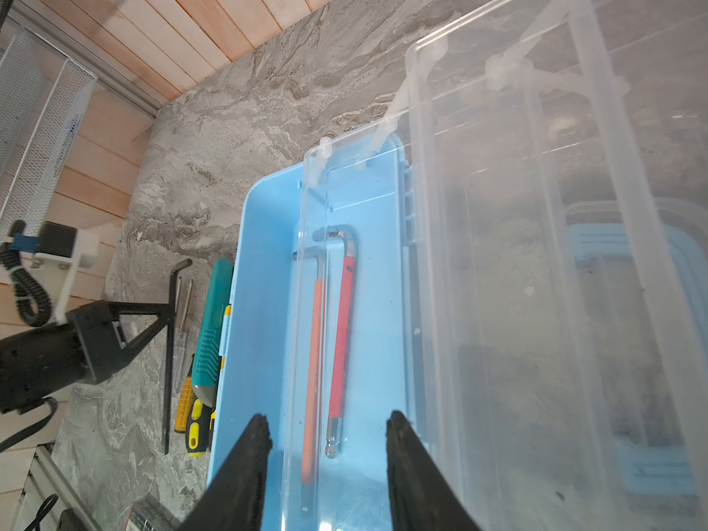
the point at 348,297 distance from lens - 26.5 cm
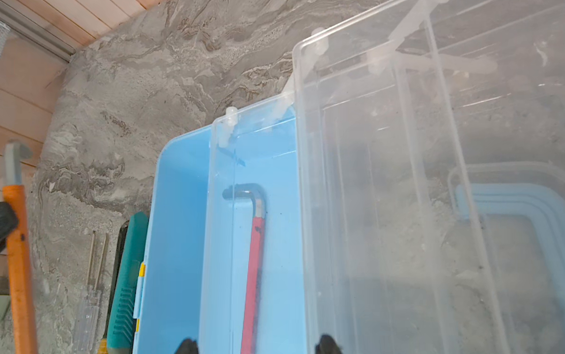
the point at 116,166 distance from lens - 46.5 cm
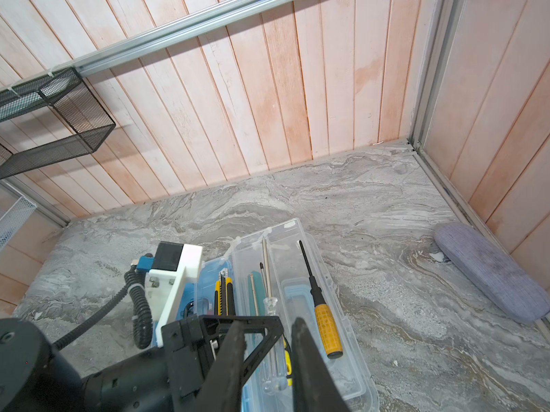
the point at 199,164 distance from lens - 69.5 cm
